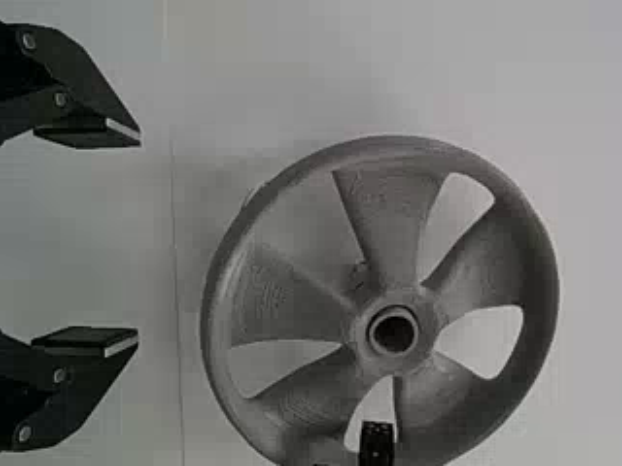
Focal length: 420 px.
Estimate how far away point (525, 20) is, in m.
0.378
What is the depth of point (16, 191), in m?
0.399
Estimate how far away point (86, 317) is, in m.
0.430
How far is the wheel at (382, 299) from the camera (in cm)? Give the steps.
Actual size ≈ 26.3 cm
Edge pixels: (202, 302), (556, 297)
Size in pixels = √((556 − 202)² + (302 − 297)²) = 354 px
Distance from the camera = focal length × actual size / size in pixels = 420 × 26.3 / 354 = 31.2 cm
